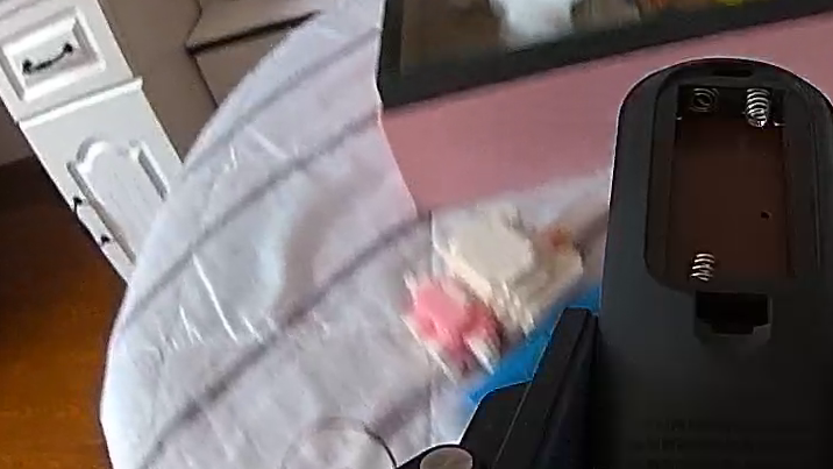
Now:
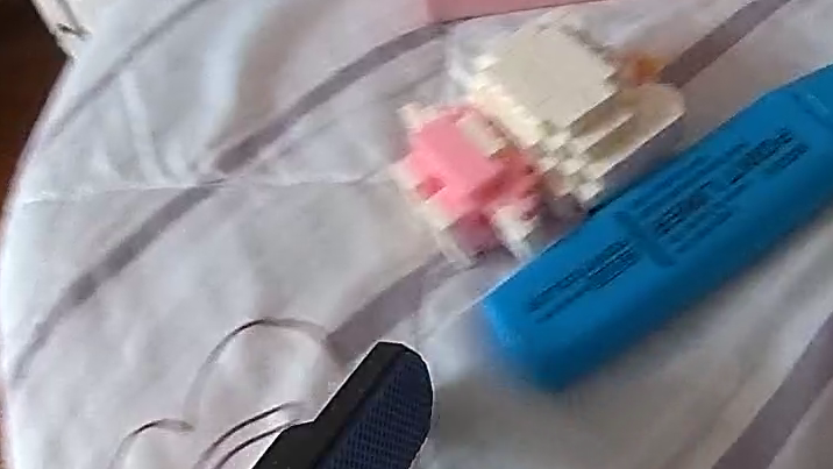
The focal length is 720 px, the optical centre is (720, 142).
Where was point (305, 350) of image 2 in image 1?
[356, 440]
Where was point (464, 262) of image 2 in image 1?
[454, 376]
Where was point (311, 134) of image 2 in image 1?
[343, 299]
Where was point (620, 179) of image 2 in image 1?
[546, 315]
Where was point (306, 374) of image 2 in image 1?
[358, 454]
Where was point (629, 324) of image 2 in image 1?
hidden
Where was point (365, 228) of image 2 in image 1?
[388, 360]
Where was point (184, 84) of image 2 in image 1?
[243, 267]
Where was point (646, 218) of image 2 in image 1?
hidden
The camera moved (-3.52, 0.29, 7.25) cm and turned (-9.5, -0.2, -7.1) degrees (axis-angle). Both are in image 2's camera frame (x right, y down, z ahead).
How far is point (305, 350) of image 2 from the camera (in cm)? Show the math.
Match in image 1: (356, 440)
Lens distortion: too large to triangulate
Depth: about 11.5 cm
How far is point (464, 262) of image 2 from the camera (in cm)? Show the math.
Match in image 1: (454, 376)
Lens distortion: too large to triangulate
Depth: about 13.2 cm
